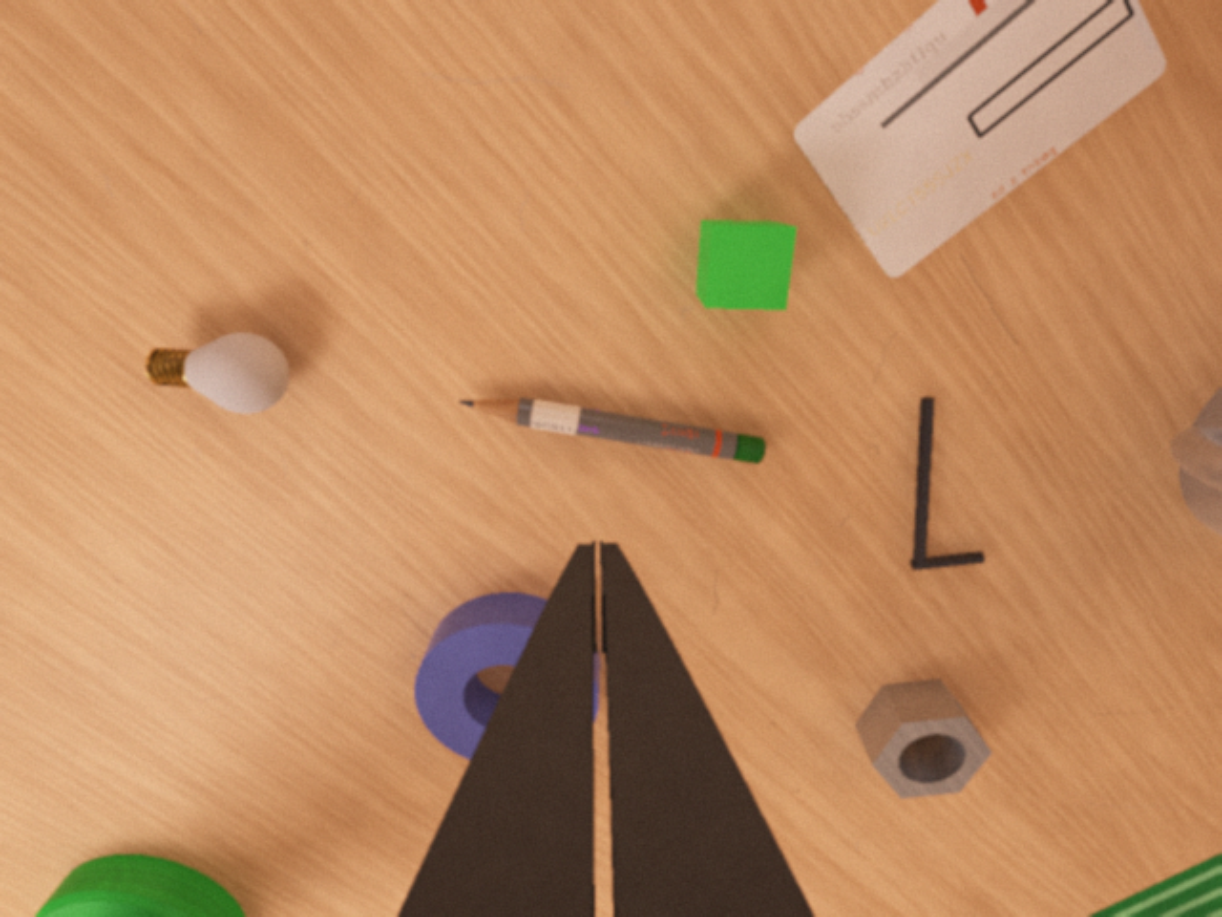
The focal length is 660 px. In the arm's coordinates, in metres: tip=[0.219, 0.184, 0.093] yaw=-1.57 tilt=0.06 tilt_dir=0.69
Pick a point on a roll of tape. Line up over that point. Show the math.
Roll of tape: pixel (468, 650)
Where the gripper would land: (605, 437)
Gap right in the picture: about -0.048 m
Gap up in the picture: about -0.073 m
Picture right, in the arm's axes = (cos(yaw), sin(yaw)) = (cos(-1.57), sin(-1.57)) = (0.001, -1.000)
Picture up, in the arm's axes = (-sin(yaw), cos(yaw)) = (1.000, 0.001)
Move = gap right * picture right + gap up * picture up = -0.048 * (0.001, -1.000) + (-0.073) * (1.000, 0.001) = (-0.073, 0.048) m
New position = tip + move = (0.219, 0.184) + (-0.073, 0.048) = (0.146, 0.232) m
Distance to move = sqrt((-0.073)^2 + 0.048^2) = 0.087 m
Lined up already (within 0.02 m)? 0.087 >= 0.02, so no
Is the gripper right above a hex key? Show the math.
Hex key: pixel (925, 499)
Where the gripper would land: (605, 437)
Gap right in the picture: about 0.109 m
Gap up in the picture: about -0.021 m
Picture right, in the arm's axes = (cos(yaw), sin(yaw)) = (cos(-1.57), sin(-1.57)) = (0.001, -1.000)
Picture up, in the arm's axes = (-sin(yaw), cos(yaw)) = (1.000, 0.001)
Move = gap right * picture right + gap up * picture up = 0.109 * (0.001, -1.000) + (-0.021) * (1.000, 0.001) = (-0.021, -0.109) m
New position = tip + move = (0.219, 0.184) + (-0.021, -0.109) = (0.198, 0.075) m
Distance to move = sqrt((-0.021)^2 + (-0.109)^2) = 0.111 m
Lined up (within 0.02 m)? 0.111 >= 0.02, so no
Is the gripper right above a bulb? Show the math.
Bulb: pixel (226, 371)
Where the gripper would land: (605, 437)
Gap right in the picture: about -0.108 m
Gap up in the picture: about 0.029 m
Picture right, in the arm's axes = (cos(yaw), sin(yaw)) = (cos(-1.57), sin(-1.57)) = (0.001, -1.000)
Picture up, in the arm's axes = (-sin(yaw), cos(yaw)) = (1.000, 0.001)
Move = gap right * picture right + gap up * picture up = -0.108 * (0.001, -1.000) + 0.029 * (1.000, 0.001) = (0.029, 0.108) m
New position = tip + move = (0.219, 0.184) + (0.029, 0.108) = (0.248, 0.292) m
Distance to move = sqrt(0.029^2 + 0.108^2) = 0.112 m
Lined up (within 0.02 m)? 0.112 >= 0.02, so no
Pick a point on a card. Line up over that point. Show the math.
Card: pixel (970, 111)
Where the gripper would land: (605, 437)
Gap right in the picture: about 0.102 m
Gap up in the picture: about 0.097 m
Picture right, in the arm's axes = (cos(yaw), sin(yaw)) = (cos(-1.57), sin(-1.57)) = (0.001, -1.000)
Picture up, in the arm's axes = (-sin(yaw), cos(yaw)) = (1.000, 0.001)
Move = gap right * picture right + gap up * picture up = 0.102 * (0.001, -1.000) + 0.097 * (1.000, 0.001) = (0.097, -0.102) m
New position = tip + move = (0.219, 0.184) + (0.097, -0.102) = (0.316, 0.082) m
Distance to move = sqrt(0.097^2 + (-0.102)^2) = 0.141 m
Lined up already (within 0.02 m)? 0.141 >= 0.02, so no
